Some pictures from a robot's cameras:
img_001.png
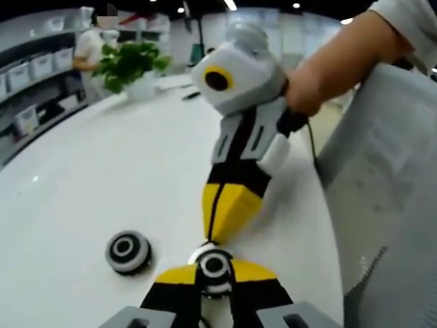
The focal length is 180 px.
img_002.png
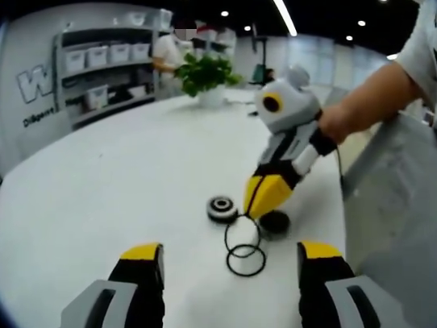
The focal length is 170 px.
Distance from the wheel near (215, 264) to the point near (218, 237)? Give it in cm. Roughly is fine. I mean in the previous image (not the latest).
2
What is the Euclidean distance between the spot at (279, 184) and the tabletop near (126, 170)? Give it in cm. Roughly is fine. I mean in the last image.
33
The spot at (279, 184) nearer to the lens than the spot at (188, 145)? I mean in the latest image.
yes
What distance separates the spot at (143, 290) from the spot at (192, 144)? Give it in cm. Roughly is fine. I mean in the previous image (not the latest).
25
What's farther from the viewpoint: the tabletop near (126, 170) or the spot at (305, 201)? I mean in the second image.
tabletop near (126, 170)
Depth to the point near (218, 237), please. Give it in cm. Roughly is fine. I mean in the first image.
13
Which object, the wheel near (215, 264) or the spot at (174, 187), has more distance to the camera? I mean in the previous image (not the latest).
spot at (174, 187)
